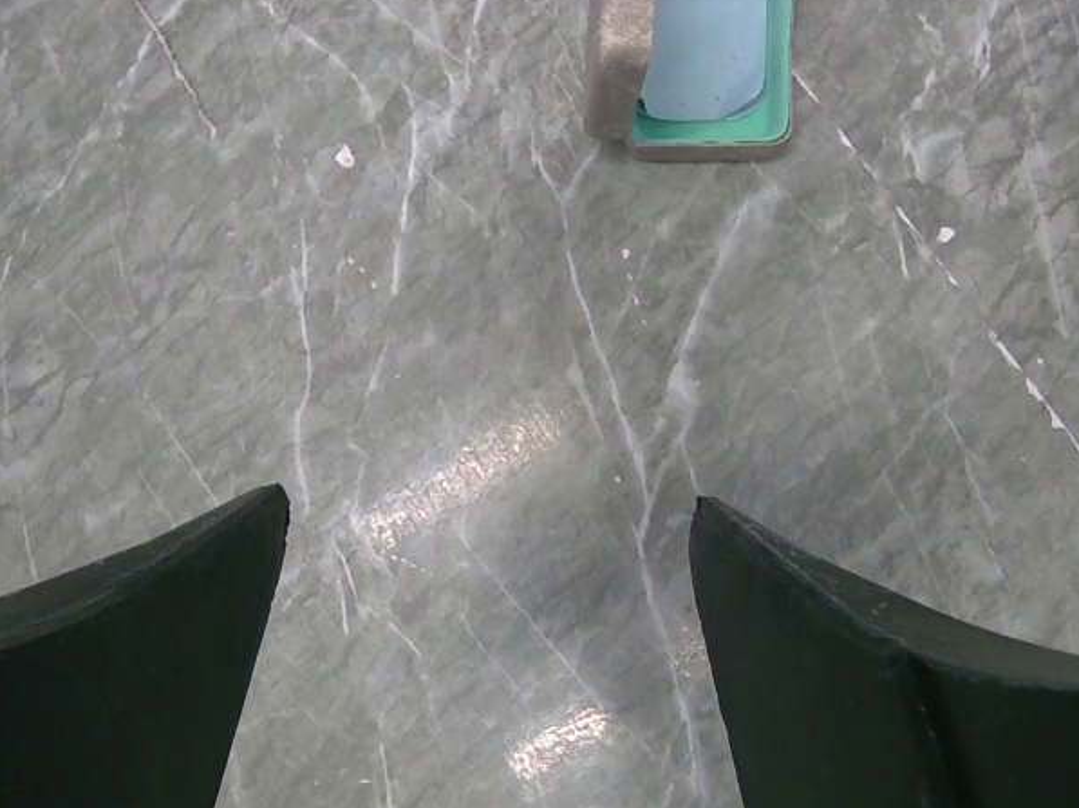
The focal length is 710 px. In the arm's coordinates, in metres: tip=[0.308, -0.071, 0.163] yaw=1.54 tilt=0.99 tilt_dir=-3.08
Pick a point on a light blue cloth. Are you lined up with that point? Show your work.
Light blue cloth: pixel (707, 64)
Where the gripper would land if it went straight down: (555, 505)
Error right in the image ≈ 0.065 m
Error up in the image ≈ 0.186 m
Image right, in the arm's axes = (cos(yaw), sin(yaw)) = (cos(1.54), sin(1.54)) = (0.031, 1.000)
Image up, in the arm's axes = (-sin(yaw), cos(yaw)) = (-1.000, 0.031)
Move = error right · image right + error up · image up = 0.065 · (0.031, 1.000) + 0.186 · (-1.000, 0.031) = (-0.184, 0.071) m
Target = tip + move = (0.308, -0.071) + (-0.184, 0.071) = (0.124, 0.000) m
Distance to move = √((-0.184)² + 0.071²) = 0.197 m
Lined up (within 0.02 m)? 0.197 ≥ 0.02, so no
